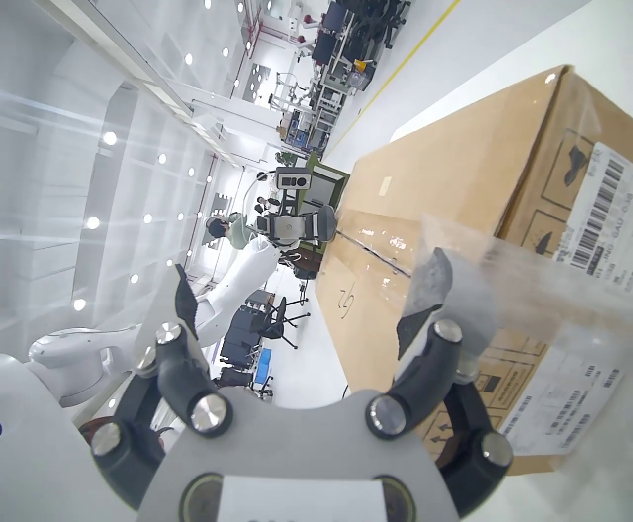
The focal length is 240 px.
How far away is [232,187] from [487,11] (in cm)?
639.4

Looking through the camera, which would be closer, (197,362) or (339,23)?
(197,362)

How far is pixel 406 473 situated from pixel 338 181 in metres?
1.918

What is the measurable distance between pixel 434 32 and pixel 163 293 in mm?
3312

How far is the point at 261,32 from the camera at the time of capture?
578.7 centimetres

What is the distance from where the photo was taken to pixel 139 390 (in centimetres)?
7.2

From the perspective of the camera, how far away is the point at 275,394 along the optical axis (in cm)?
353.5

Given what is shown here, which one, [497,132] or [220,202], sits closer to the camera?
[497,132]

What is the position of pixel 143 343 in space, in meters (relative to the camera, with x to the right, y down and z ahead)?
(-0.057, 0.032, 0.081)

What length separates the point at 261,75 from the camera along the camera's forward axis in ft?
19.993

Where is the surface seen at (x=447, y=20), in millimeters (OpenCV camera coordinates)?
(1319, -2143, 1948)

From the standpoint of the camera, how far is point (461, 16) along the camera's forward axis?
173.0 cm

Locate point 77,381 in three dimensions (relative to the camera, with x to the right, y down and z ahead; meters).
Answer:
(-0.409, 0.235, 0.394)

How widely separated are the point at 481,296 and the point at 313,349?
273.8 centimetres

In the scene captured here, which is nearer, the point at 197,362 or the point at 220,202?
the point at 197,362

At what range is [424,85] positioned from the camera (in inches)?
81.39

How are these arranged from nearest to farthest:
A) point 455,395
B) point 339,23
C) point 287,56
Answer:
point 455,395, point 339,23, point 287,56

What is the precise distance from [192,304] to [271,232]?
0.314 meters

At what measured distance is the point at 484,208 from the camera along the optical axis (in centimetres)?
11.5

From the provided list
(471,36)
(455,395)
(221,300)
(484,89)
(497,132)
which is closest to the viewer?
(455,395)

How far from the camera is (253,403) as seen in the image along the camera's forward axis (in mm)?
61

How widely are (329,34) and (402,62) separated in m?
1.947

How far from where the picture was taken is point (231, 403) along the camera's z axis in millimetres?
60
